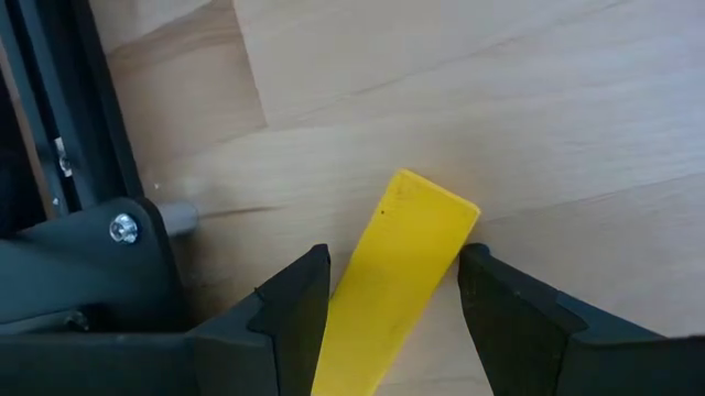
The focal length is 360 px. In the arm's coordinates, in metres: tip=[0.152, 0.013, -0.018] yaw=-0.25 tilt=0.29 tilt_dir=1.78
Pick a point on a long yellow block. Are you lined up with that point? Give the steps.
Long yellow block: at (424, 219)
Where the gripper would land: (388, 262)
Gap right in the image ≈ 0.011 m
Gap up in the image ≈ 0.015 m
Image right, in the arm's axes = (cos(yaw), sin(yaw)) = (cos(-0.25), sin(-0.25)) = (0.969, -0.247)
Image up, in the arm's axes = (-sin(yaw), cos(yaw)) = (0.247, 0.969)
Move = gap right × image right + gap up × image up = 0.011 × (0.969, -0.247) + 0.015 × (0.247, 0.969) = (0.014, 0.012) m
Goal = tip + move = (0.152, 0.013) + (0.014, 0.012) = (0.166, 0.025) m
Distance to move = √(0.014² + 0.012²) = 0.018 m
Lined up (within 0.02 m)? 0.018 < 0.02, so yes
